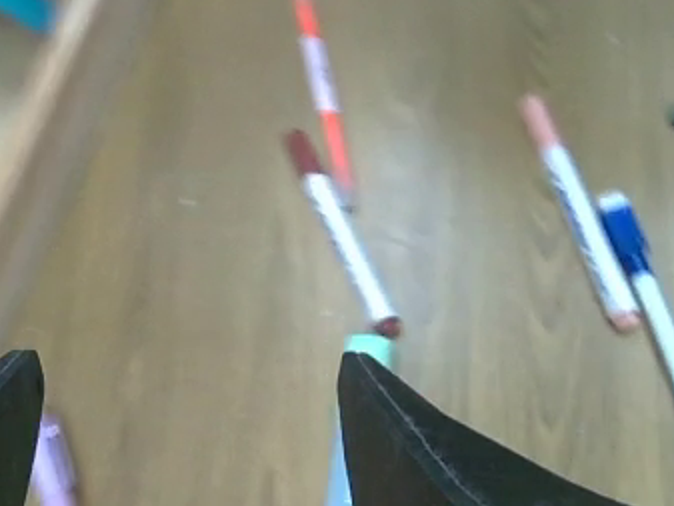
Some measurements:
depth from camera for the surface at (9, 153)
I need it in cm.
Its depth is about 40.2cm.
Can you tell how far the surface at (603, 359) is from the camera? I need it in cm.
The camera is 37.7cm from the surface at (603, 359).
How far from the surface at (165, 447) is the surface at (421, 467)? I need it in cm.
About 32.5cm apart.
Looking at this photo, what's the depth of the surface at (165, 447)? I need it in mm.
I'd say 393mm.
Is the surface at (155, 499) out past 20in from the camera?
No
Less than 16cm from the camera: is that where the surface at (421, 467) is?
Yes
